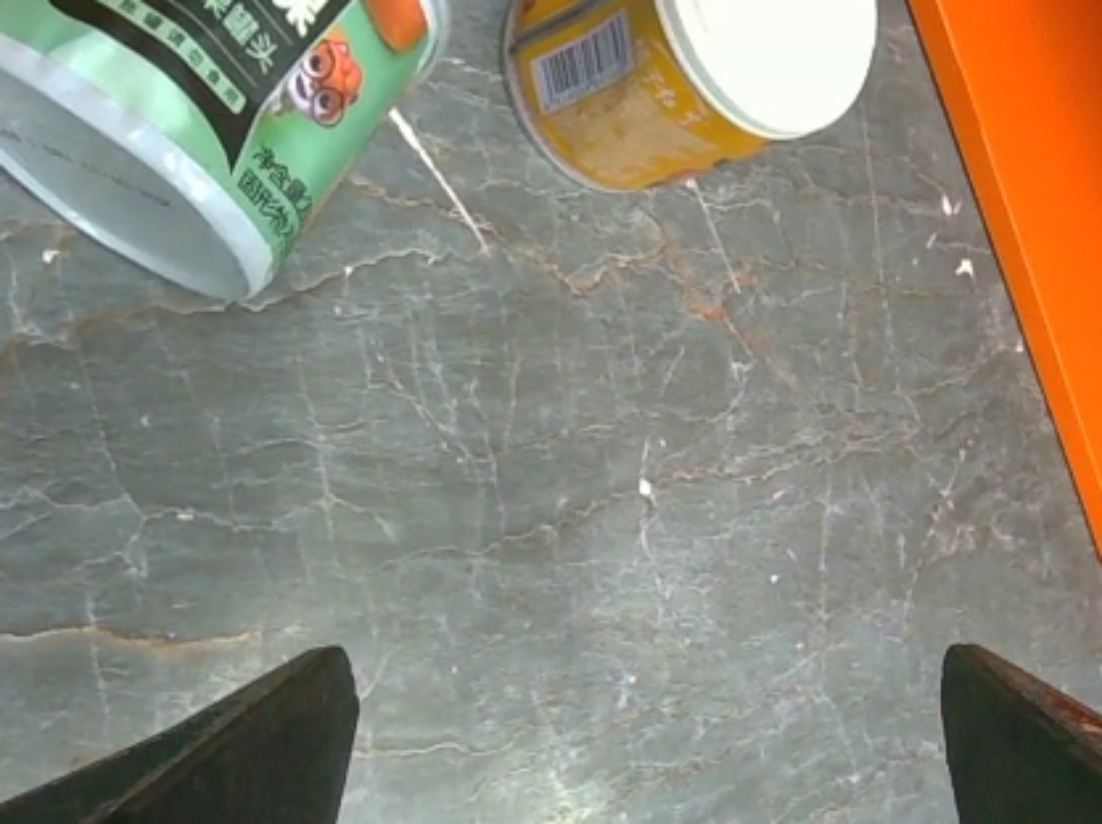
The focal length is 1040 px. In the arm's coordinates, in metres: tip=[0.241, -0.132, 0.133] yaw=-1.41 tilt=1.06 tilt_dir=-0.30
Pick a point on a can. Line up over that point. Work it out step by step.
Can: at (685, 35)
Where the gripper would land: (326, 622)
Offset right in the picture ≈ 0.051 m
Offset up in the picture ≈ 0.127 m
Picture right, in the arm's axes = (cos(yaw), sin(yaw)) = (cos(-1.41), sin(-1.41)) = (0.160, -0.987)
Picture up, in the arm's axes = (-sin(yaw), cos(yaw)) = (0.987, 0.160)
Move = offset right × picture right + offset up × picture up = 0.051 × (0.160, -0.987) + 0.127 × (0.987, 0.160) = (0.134, -0.030) m
Goal = tip + move = (0.241, -0.132) + (0.134, -0.030) = (0.375, -0.162) m
Length of the move = √(0.134² + (-0.030)²) = 0.137 m
Lined up before the move (within 0.02 m)? 0.137 ≥ 0.02, so no
